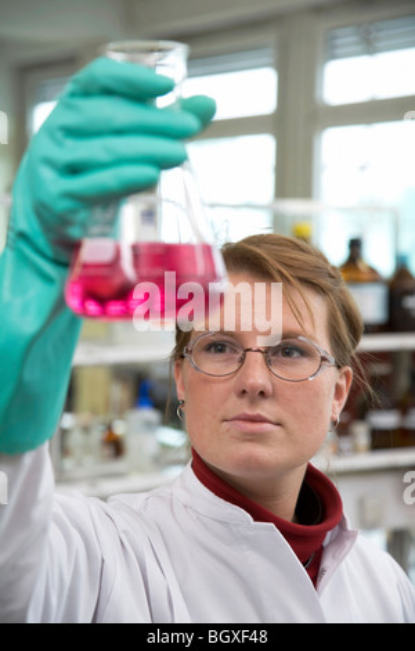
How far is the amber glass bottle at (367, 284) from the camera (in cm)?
288.1
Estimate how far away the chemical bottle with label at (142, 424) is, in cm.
272.9
